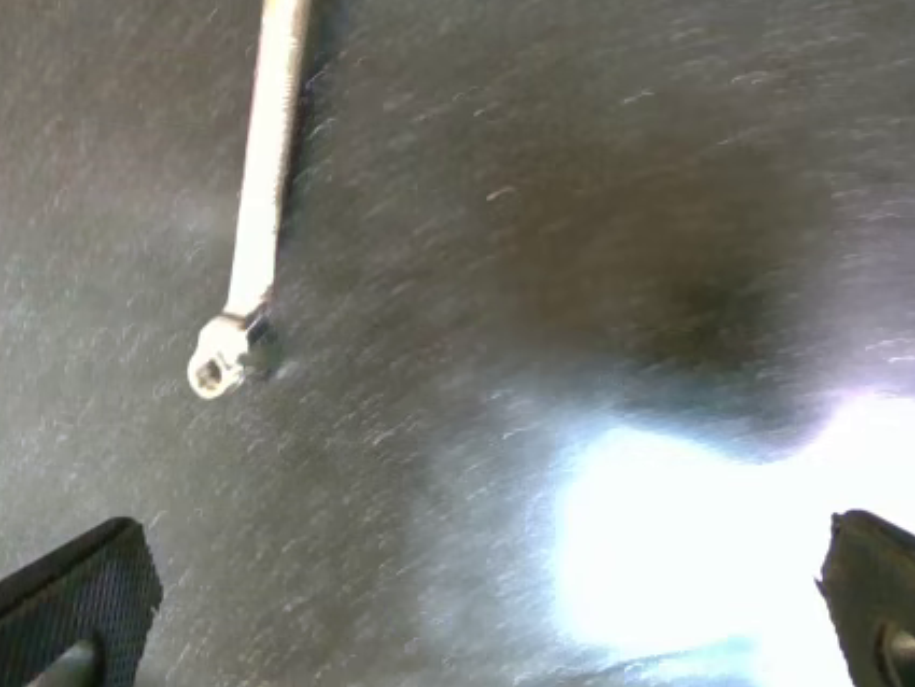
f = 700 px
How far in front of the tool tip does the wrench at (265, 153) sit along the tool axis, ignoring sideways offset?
0.17 m forward.
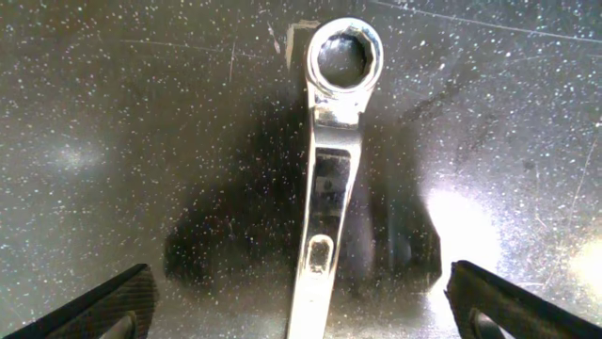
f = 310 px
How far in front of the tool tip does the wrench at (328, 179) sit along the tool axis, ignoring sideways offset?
0.01 m forward.
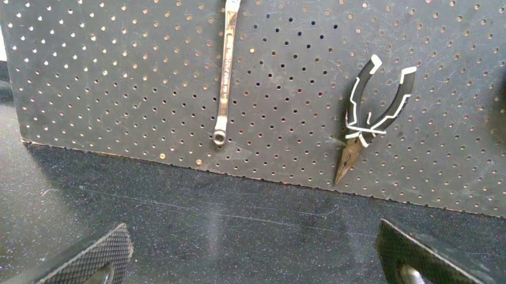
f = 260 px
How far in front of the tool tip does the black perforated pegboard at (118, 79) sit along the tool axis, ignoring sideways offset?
0.25 m forward.
